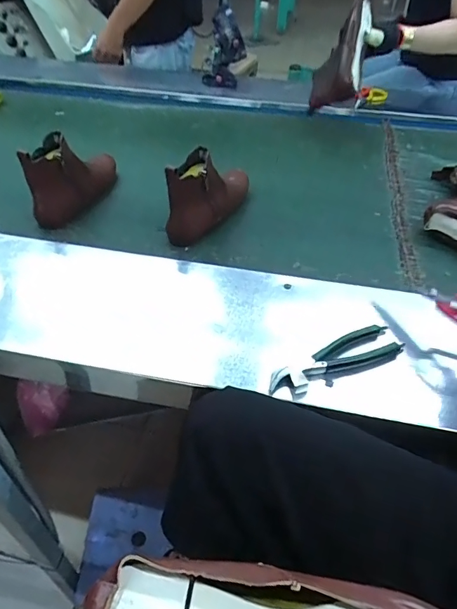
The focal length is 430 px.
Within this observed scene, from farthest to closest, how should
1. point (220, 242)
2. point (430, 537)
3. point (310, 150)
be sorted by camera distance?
point (310, 150) > point (220, 242) > point (430, 537)

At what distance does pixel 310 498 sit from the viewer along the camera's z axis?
439mm

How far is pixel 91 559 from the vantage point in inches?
32.75

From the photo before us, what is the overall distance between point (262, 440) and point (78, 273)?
1.424 feet

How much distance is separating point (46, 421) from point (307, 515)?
2.490 feet

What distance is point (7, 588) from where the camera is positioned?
1007 mm

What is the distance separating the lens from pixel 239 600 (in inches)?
10.37

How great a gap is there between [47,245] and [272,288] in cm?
38.0

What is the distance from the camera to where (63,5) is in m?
1.753

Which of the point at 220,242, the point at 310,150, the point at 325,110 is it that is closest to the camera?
the point at 220,242

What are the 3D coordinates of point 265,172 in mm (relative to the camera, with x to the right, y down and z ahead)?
(94, -335, 1076)

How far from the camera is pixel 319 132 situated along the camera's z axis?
1.066 metres

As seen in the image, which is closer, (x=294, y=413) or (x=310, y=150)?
(x=294, y=413)

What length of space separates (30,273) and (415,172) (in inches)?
33.29

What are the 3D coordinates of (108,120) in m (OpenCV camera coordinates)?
(-0.330, -0.507, 1.169)

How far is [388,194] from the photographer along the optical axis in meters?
0.948

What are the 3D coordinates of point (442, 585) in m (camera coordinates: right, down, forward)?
(0.193, 0.254, 0.385)

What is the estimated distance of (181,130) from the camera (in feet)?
3.841

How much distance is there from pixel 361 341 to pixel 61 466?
92.2 centimetres

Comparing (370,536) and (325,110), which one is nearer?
(370,536)

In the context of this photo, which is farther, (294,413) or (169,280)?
(169,280)

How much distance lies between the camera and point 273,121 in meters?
1.075

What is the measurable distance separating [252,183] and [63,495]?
3.143 ft
